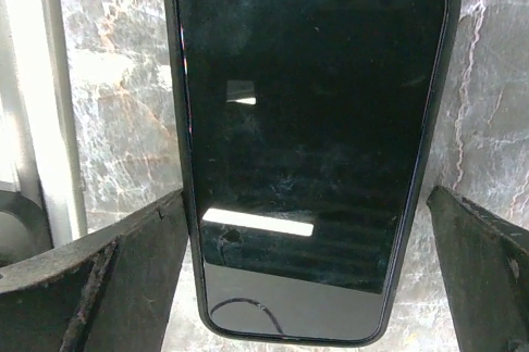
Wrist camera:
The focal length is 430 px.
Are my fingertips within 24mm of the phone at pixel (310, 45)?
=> Nope
